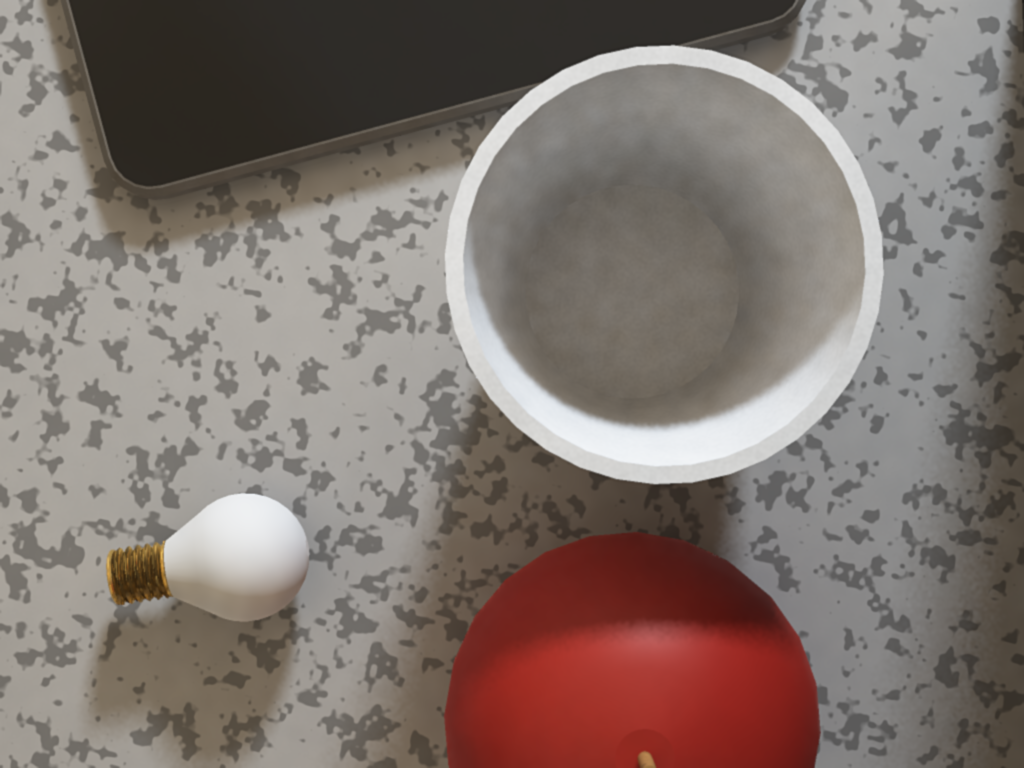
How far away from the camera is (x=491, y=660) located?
0.291 meters

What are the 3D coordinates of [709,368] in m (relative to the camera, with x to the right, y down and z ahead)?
(0.041, -0.003, 0.337)

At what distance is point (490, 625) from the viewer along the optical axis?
0.975 feet

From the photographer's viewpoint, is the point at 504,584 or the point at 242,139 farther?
the point at 242,139

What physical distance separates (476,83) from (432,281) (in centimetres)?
4.3

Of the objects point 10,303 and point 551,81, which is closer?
point 551,81

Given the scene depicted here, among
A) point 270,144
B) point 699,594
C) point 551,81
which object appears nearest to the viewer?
point 551,81

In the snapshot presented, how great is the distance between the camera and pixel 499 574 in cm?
34.3

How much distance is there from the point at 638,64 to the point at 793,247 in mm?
54

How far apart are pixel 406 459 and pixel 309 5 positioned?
9.8 centimetres

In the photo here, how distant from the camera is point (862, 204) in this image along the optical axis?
26.8 cm

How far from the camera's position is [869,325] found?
0.268m

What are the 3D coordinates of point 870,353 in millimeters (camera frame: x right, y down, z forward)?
(77, -7, 343)

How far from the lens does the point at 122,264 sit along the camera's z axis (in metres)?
0.343

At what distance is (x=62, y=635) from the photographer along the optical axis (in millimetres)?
343

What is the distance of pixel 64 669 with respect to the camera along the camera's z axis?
34.3 centimetres

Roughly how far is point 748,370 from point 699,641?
0.058 m

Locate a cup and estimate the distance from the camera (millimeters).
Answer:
(664, 264), 339 millimeters
